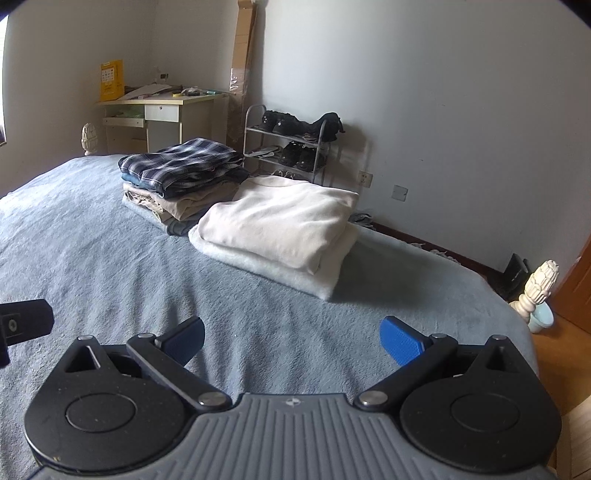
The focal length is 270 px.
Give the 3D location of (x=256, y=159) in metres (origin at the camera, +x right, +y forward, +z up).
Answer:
(-0.203, 1.476, 0.536)

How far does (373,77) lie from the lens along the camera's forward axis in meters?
1.17

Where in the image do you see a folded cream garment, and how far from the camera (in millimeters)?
[277, 222], 438 millimeters

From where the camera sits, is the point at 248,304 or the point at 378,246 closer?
the point at 248,304

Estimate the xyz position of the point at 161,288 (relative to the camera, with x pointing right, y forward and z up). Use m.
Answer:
(-0.221, 0.426, -0.055)

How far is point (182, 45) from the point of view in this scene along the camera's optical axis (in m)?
1.31

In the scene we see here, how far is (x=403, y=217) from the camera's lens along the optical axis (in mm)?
1543

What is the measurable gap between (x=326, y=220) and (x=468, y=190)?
1.29 m

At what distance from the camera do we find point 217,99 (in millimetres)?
1364

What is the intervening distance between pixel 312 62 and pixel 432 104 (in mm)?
663

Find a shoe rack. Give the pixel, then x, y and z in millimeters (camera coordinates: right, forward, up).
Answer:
(292, 148), at (-5, 1393, 567)

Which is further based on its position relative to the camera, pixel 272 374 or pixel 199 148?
pixel 199 148

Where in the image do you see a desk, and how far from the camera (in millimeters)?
(163, 111), 1188 millimeters

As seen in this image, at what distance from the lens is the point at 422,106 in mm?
1161

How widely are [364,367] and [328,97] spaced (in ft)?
4.51

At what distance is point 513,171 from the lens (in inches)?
44.10

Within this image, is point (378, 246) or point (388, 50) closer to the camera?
point (378, 246)

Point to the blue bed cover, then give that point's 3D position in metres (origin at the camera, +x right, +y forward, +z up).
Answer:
(92, 251), at (-0.414, 0.465, 0.008)

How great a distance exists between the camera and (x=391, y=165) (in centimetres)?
139.9

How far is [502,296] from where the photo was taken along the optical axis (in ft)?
4.10

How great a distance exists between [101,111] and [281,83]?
117.2 centimetres
